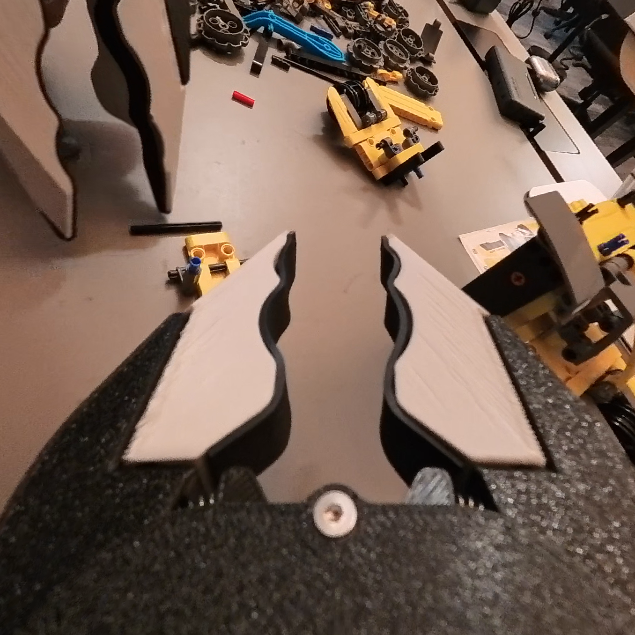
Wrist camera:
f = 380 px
Query: Please determine how far apart the spot at pixel [90, 390] and the spot at pixel [626, 321] are. Measure in centimetres. Return JSON.
Result: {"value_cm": 21.4}
Query: From where this photo was taken, how far away is the spot at pixel [103, 336] in centimetres? Return JSON.
Result: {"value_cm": 18.0}
Query: Is the spot at pixel [551, 167] or is the spot at pixel [90, 390] the farther one from the camera? Return JSON.
Result: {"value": "spot at pixel [551, 167]"}
Query: What distance is there between the spot at pixel [516, 202] and the spot at pixel [103, 336] in centimetres? Return JSON.
Result: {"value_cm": 37.1}
Query: Guess how far the spot at pixel [595, 163] is from the lens. Measure in centimetres. Return JSON.
Result: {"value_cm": 47.9}
Query: Camera-to-spot at pixel [626, 321] range in centimetres? Return JSON.
Result: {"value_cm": 13.2}
Query: The spot at pixel [16, 316] to the spot at pixel [595, 163], how far in centimetres? Return JSON.
Result: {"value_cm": 64.2}
